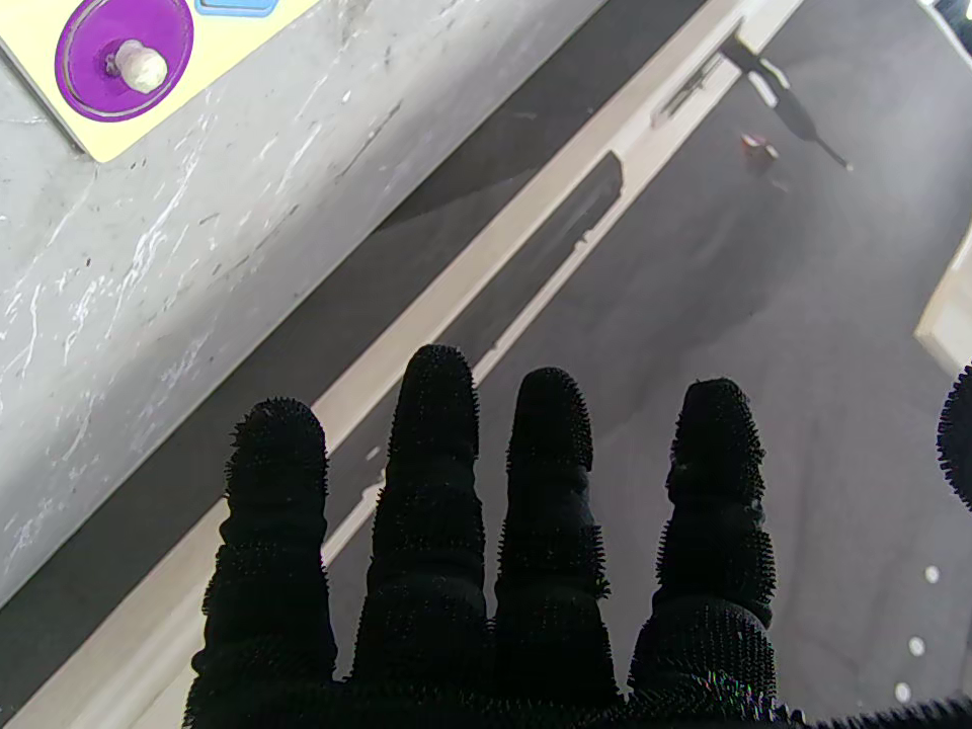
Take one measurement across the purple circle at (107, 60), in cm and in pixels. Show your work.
Real span ≈ 4.3 cm
Edges: (56, 60), (187, 60)
Span in pixels = 187 - 56 = 131 px
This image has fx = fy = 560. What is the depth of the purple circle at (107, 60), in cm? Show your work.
Depth = focal length × real span / span in pixels = 560 × 4.3 / 131 = 18.4 cm
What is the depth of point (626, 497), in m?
0.583
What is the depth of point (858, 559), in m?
0.674
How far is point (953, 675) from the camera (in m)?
0.689
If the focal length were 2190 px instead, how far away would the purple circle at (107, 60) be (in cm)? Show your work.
Depth = focal length × real span / span in pixels = 2190 × 4.3 / 131 = 71.9 cm
